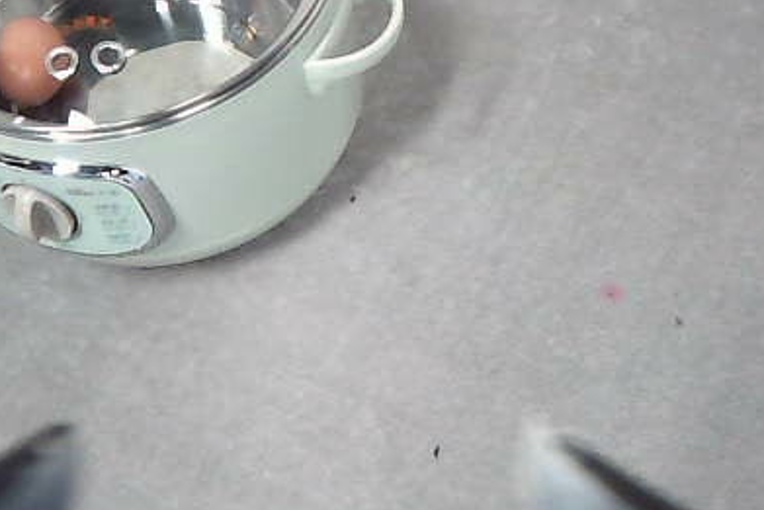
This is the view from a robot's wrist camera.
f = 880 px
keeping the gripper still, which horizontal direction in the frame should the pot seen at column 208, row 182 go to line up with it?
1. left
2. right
2. right
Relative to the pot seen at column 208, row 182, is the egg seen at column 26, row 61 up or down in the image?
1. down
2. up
2. up
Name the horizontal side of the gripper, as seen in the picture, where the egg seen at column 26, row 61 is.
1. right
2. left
2. left
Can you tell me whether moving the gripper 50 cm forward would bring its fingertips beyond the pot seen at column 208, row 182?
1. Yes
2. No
1. Yes
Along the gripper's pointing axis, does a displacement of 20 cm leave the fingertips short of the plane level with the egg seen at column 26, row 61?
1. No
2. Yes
2. Yes
